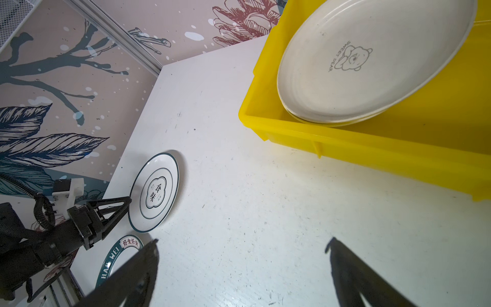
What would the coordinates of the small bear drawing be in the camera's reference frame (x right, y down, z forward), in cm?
(14.3, -11.3, 22.2)
